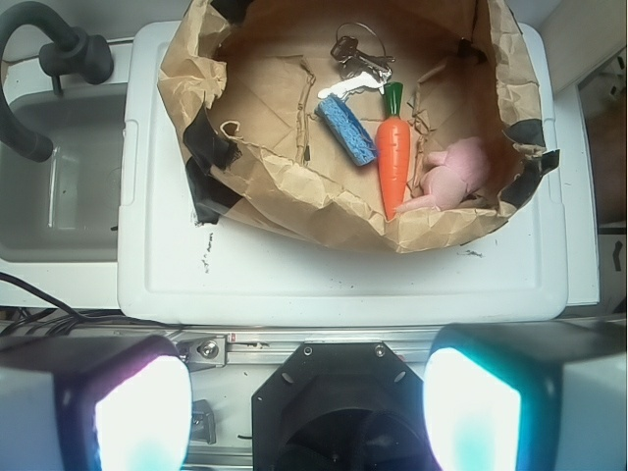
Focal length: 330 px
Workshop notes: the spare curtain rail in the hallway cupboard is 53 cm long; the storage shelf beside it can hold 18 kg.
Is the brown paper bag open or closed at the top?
Open at the top
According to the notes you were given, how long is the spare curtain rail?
53 cm
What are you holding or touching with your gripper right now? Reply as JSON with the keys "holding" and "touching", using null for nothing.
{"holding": null, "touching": null}
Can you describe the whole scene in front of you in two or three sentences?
A brown paper bag with some black patches along its rim sits on a white plastic surface, and inside it are a set of keys, a blue cylinder-like item, a toy carrot and a soft-looking pink object. A grey sink with a dark faucet is on the left. Parts of the gripper show along the bottom, with dark cables at the lower left.
Length of the straight line joining the white lid at column 333, row 275 and the carrot at column 393, row 157? Answer in inches.
5
